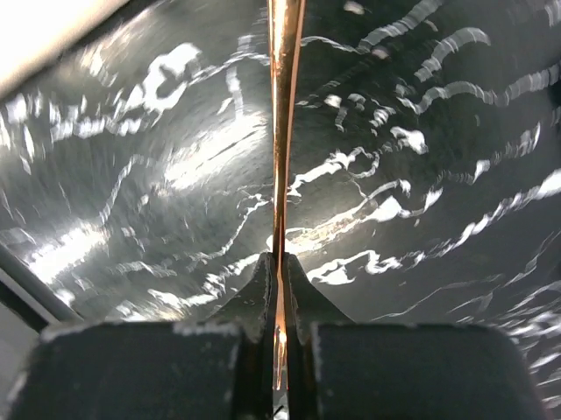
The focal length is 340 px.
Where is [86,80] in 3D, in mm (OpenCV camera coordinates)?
(-118, -80, 202)

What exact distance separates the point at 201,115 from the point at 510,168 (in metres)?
0.20

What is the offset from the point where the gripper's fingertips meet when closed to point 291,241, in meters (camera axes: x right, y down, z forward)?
(0.007, 0.001, 0.093)

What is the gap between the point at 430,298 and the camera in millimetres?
258

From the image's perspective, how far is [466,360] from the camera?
31 mm

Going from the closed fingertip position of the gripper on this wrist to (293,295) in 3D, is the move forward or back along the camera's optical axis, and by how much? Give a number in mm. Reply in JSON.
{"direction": "back", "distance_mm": 55}

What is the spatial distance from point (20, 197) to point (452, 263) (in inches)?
12.14

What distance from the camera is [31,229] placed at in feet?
0.81

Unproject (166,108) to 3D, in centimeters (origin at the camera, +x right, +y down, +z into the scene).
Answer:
(-7.1, -6.4, 20.8)

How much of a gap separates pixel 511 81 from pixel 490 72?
0.55 inches

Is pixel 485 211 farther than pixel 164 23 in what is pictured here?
Yes

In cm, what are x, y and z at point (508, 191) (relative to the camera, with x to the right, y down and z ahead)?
(14.6, -1.5, 22.1)

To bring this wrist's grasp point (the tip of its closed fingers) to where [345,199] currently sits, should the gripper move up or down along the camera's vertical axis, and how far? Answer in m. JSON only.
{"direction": "up", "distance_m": 0.029}

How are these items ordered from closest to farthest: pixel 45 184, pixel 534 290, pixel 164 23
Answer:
1. pixel 164 23
2. pixel 45 184
3. pixel 534 290

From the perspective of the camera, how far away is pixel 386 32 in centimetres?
18.6

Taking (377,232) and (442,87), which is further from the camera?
(377,232)

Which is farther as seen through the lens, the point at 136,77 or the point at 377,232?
the point at 377,232

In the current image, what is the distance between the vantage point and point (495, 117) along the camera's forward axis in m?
0.20

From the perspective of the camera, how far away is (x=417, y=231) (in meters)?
0.23

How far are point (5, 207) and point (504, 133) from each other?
1.101 feet

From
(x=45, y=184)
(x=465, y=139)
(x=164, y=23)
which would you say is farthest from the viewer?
(x=45, y=184)

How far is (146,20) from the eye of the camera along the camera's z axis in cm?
18.8

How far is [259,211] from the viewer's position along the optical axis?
0.23 m

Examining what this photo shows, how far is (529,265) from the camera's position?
0.798 ft

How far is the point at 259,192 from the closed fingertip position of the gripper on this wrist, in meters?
0.09

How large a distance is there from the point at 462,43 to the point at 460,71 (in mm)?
14
